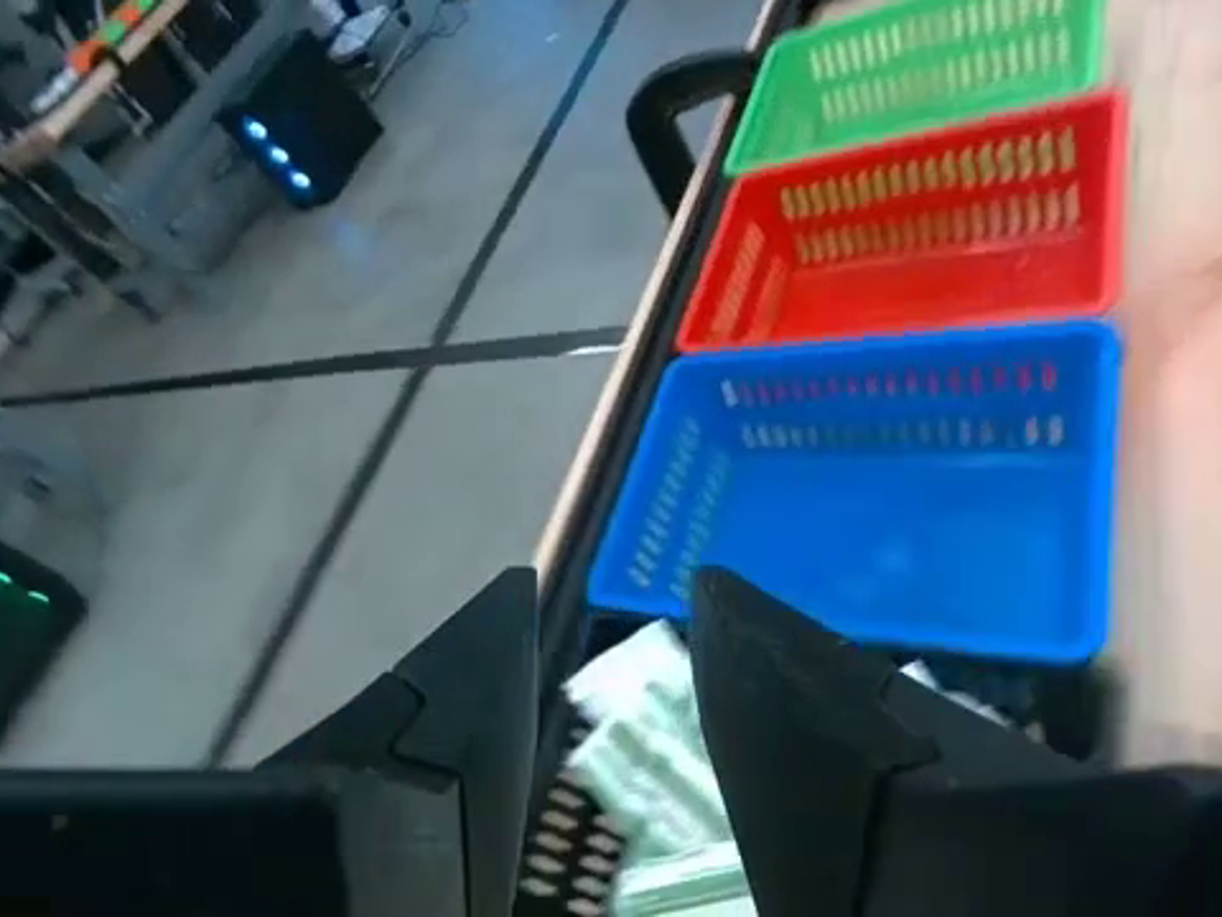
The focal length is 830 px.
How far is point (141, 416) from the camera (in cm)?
306.3
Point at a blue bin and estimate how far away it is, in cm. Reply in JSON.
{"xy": [879, 469], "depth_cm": 32.0}
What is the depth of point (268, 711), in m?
1.76
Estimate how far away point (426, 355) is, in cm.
228.7
